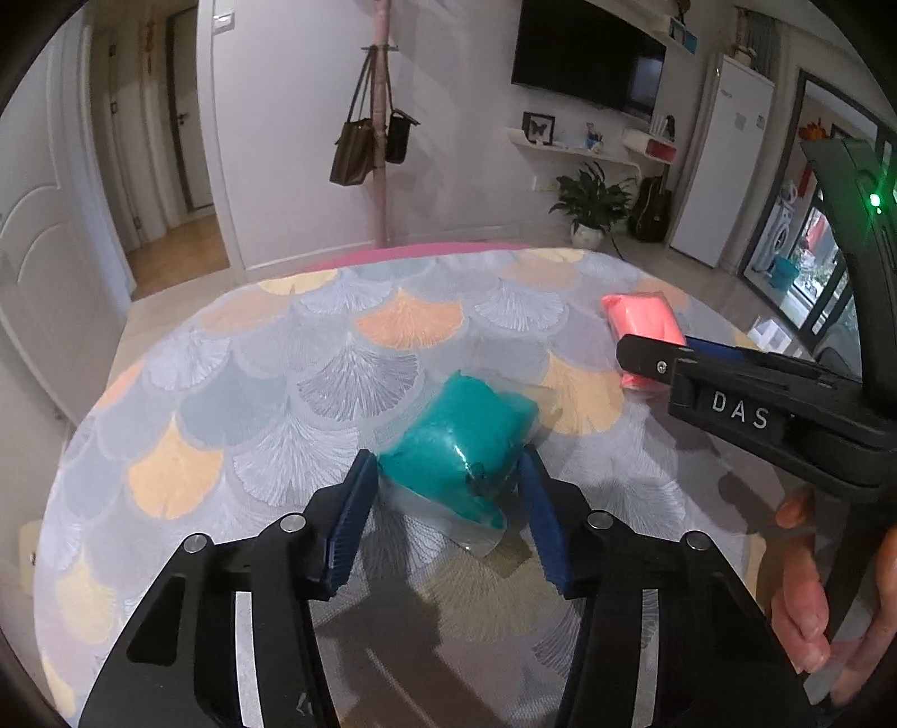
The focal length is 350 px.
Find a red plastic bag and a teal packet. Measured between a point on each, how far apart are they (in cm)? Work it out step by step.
Red plastic bag: pixel (643, 314), depth ≈ 17.3 cm
Teal packet: pixel (459, 453), depth ≈ 10.8 cm
Difference across the image ≈ 12.3 cm
Depth difference = 17.3 − 10.8 = 6.5 cm
Distance = √(difference across the image² + depth difference²) = √(12.3² + 6.5²) = 13.9 cm
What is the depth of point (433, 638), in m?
0.091
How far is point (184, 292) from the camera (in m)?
1.425
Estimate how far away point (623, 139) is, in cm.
157.8
